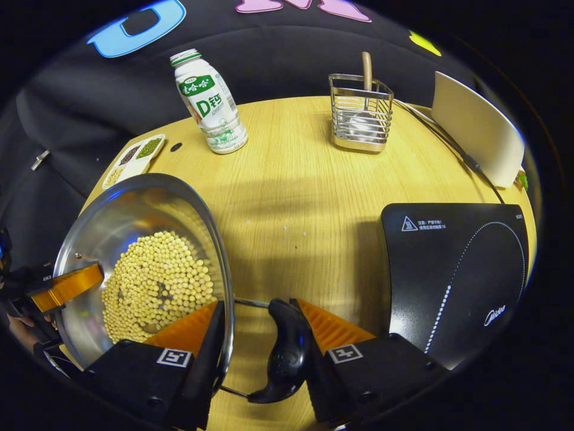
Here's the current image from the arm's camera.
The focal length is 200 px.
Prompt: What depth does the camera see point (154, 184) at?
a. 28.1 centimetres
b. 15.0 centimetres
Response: b

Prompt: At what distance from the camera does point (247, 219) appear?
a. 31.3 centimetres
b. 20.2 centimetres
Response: b

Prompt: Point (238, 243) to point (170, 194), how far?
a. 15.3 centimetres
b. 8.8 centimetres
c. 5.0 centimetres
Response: b

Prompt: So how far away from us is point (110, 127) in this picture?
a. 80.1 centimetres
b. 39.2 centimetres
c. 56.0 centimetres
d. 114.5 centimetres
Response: b

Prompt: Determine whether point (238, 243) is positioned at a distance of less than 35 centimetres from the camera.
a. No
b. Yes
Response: b

